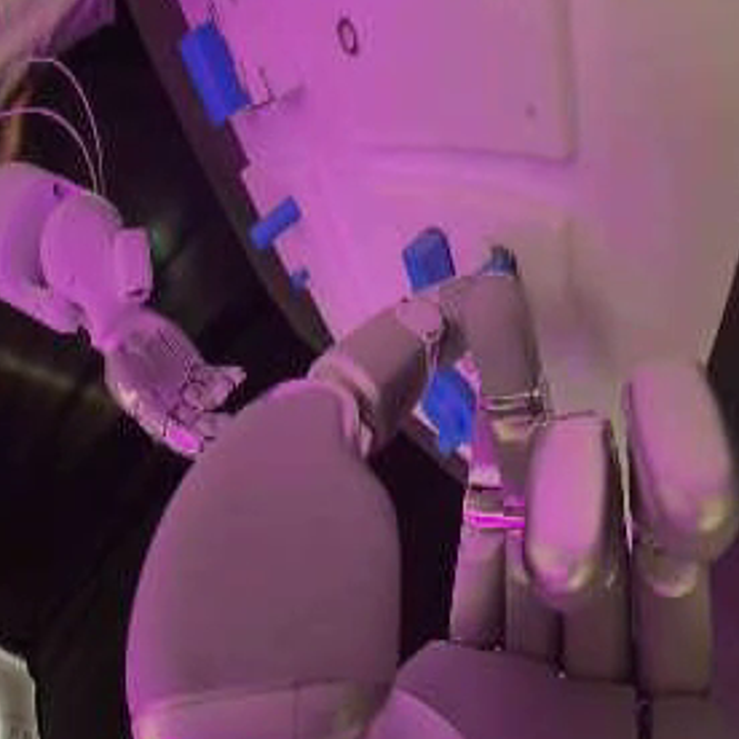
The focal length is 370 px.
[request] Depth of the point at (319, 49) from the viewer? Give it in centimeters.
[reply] 15.0 centimeters
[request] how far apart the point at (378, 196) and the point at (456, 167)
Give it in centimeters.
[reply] 6.2 centimeters
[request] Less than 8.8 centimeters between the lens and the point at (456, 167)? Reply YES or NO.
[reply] NO
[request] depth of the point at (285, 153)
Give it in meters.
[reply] 0.256 meters
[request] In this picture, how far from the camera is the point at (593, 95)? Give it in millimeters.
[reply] 78 millimeters
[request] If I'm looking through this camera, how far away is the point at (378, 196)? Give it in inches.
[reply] 7.4 inches
